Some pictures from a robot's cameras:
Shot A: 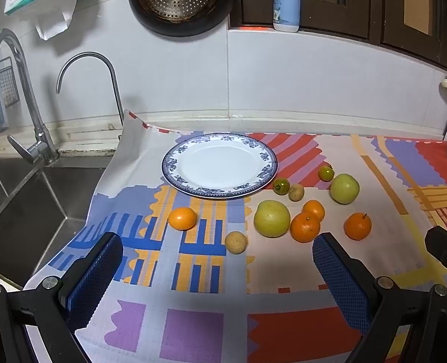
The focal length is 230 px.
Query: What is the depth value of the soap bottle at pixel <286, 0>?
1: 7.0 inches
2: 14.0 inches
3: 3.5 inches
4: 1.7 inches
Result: 2
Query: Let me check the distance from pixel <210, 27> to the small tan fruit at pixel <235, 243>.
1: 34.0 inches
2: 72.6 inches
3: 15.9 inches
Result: 3
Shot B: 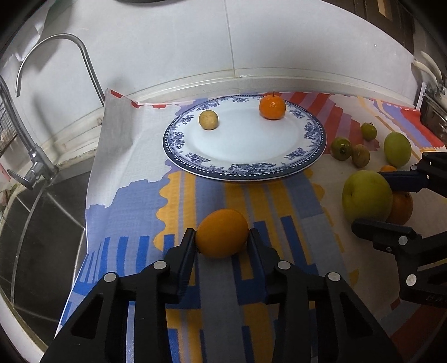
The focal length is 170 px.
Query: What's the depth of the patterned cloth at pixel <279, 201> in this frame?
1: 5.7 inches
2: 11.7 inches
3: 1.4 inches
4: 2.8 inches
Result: 1
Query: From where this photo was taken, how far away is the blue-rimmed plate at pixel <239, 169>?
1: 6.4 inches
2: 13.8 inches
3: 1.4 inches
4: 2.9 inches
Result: 1
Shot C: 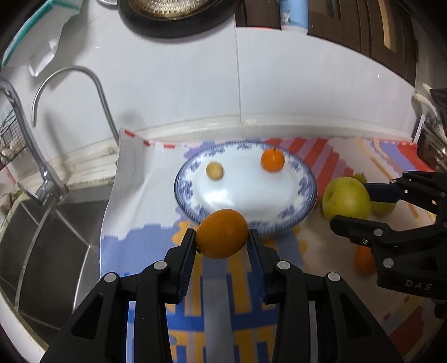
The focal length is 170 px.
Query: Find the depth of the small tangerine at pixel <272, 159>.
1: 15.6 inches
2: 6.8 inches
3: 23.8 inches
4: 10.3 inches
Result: 4
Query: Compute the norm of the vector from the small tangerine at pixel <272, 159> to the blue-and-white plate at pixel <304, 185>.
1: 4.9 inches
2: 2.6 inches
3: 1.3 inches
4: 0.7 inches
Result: 2
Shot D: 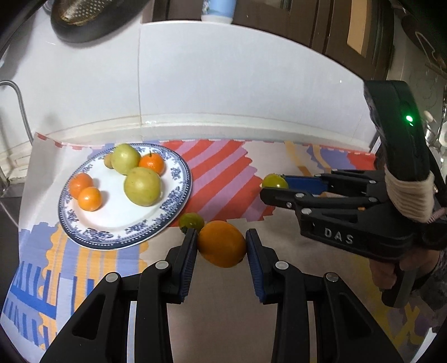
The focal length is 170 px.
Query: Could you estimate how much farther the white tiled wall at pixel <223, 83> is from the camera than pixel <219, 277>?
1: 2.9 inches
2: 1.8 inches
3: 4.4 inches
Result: 3
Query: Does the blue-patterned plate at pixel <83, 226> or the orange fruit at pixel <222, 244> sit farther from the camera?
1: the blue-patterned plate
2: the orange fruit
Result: 1
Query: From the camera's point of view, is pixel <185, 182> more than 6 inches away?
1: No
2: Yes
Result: 2
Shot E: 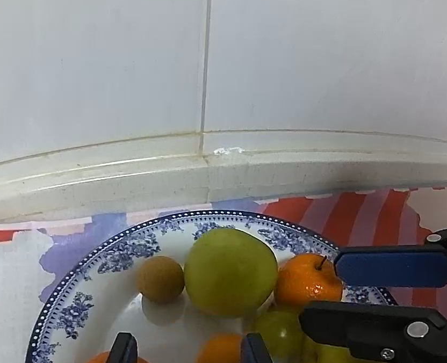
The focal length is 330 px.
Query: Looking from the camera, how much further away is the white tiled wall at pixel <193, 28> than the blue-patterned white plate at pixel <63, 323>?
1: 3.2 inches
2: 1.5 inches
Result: 2
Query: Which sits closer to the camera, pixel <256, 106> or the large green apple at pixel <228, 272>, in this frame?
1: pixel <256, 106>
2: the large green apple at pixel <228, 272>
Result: 2
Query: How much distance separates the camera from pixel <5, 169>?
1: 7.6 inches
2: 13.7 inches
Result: 1
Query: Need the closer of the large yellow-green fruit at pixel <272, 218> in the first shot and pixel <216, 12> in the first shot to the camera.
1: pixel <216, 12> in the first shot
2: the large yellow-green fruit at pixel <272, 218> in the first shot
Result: 2
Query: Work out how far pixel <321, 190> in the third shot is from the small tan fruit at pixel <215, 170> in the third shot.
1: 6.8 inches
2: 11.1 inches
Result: 1
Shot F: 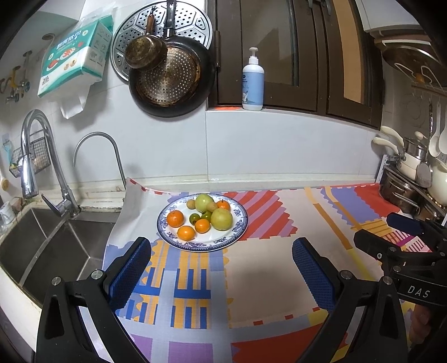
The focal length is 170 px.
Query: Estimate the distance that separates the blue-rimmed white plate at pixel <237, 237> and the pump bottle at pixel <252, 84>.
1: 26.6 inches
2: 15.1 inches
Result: 2
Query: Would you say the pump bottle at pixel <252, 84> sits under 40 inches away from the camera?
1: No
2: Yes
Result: 2
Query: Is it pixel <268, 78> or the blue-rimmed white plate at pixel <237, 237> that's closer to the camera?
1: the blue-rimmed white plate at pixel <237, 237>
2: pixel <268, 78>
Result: 1
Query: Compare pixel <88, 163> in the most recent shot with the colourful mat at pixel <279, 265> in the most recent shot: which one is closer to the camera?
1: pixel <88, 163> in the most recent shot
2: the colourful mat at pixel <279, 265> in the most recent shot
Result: 2
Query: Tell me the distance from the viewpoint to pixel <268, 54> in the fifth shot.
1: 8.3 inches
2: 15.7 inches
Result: 1
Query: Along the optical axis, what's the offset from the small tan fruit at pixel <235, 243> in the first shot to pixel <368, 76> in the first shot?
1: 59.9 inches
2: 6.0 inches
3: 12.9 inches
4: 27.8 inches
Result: 2
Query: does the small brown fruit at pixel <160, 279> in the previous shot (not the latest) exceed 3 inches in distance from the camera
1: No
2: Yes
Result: 2
